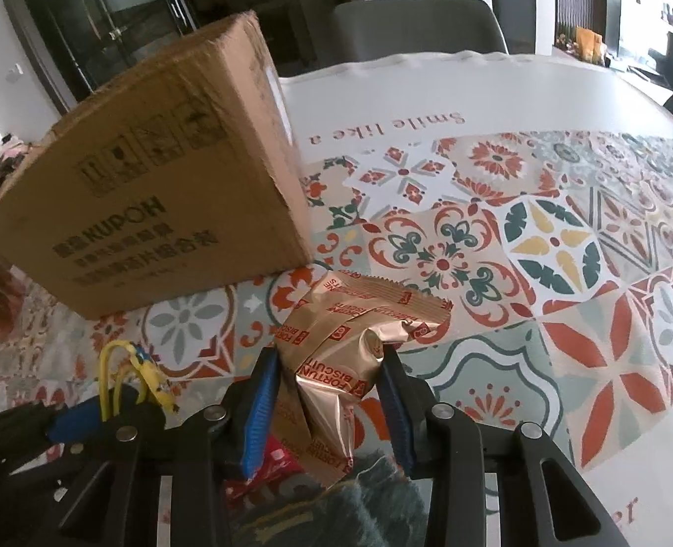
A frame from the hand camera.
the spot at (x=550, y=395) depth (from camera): 12.7 centimeters
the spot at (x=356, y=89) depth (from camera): 36.5 centimeters
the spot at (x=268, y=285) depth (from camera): 20.5 centimeters
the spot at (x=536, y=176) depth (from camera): 21.6 centimeters
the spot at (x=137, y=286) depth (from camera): 19.0 centimeters
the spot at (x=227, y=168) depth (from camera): 12.9 centimeters
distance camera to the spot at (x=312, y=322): 11.8 centimeters
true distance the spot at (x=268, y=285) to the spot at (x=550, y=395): 19.0 centimeters
